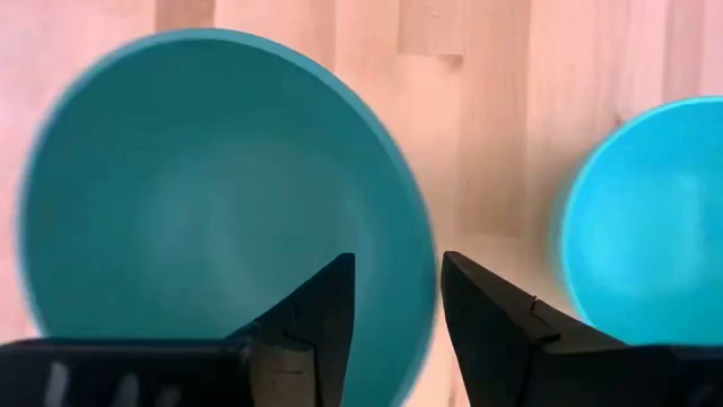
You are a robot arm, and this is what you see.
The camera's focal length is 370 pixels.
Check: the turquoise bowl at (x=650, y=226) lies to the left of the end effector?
no

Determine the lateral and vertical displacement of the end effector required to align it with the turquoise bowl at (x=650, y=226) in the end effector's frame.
7.5 in to the right, 1.8 in down

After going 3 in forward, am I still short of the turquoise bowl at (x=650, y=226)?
yes

